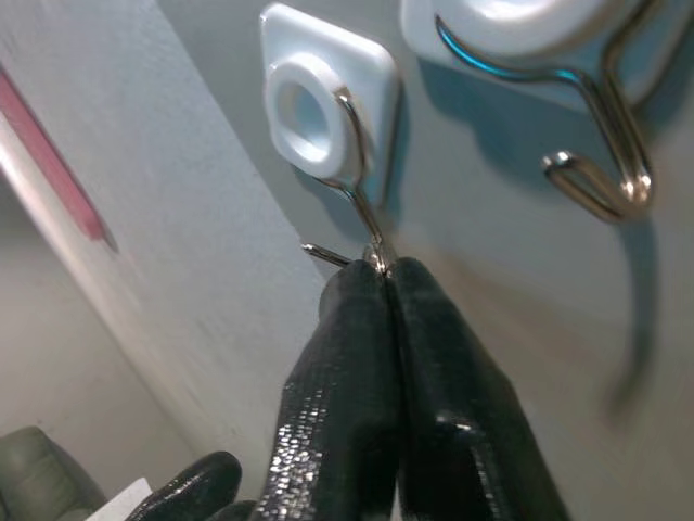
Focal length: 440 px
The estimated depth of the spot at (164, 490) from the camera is 15.2 cm.
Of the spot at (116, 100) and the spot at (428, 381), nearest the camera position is the spot at (428, 381).
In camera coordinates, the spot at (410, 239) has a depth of 11.1 cm.
